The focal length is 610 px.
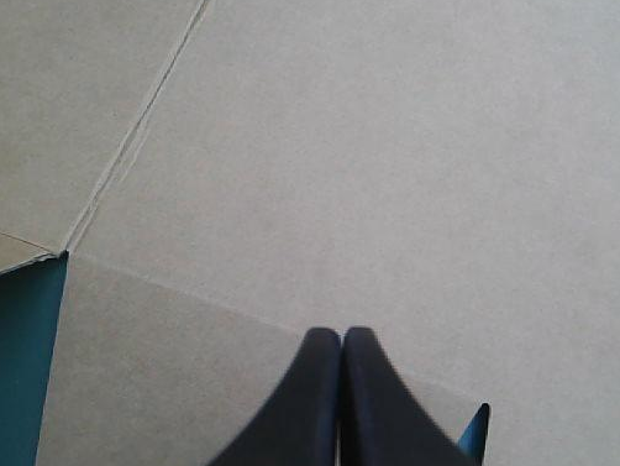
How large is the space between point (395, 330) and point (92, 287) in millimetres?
127

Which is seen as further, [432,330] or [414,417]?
[432,330]

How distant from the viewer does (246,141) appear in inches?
11.09

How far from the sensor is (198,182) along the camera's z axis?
0.274 metres

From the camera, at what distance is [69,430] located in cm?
23.7

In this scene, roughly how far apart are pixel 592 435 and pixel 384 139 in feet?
0.508

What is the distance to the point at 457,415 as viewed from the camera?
0.817ft

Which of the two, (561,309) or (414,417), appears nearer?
(414,417)

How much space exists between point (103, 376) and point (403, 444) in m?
0.191

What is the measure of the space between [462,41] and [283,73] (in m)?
0.094

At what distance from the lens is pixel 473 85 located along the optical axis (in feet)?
0.985

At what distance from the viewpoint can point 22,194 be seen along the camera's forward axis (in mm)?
266

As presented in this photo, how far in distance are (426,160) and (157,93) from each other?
0.130 meters

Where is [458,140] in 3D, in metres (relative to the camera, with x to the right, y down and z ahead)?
(0.072, -0.045, 0.290)

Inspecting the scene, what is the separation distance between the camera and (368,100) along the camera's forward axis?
0.293 meters

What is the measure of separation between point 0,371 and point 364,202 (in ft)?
0.529

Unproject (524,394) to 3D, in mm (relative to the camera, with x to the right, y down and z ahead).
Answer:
(89, 67, 254)

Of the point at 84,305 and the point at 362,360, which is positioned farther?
the point at 84,305

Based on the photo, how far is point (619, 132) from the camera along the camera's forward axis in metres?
0.298

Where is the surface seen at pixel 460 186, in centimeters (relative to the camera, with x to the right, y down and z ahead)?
(7.0, -2.2, 28.2)

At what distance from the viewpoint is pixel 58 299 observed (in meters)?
0.252
